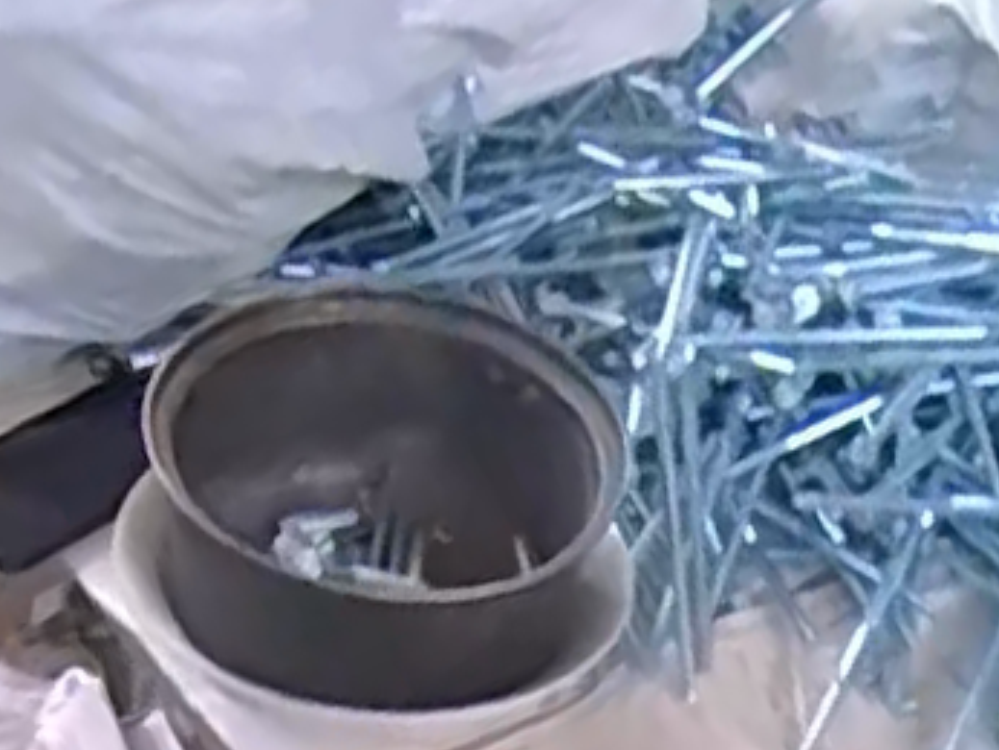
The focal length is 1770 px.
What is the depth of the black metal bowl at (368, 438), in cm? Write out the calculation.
Opposite edges: (148, 471), (627, 471)
True size ≈ 18.0 cm
Apparent size = 627 − 148 = 479 px
Distance from the camera = focal length × true size / apparent size = 1770 × 18.0 / 479 = 66.5 cm
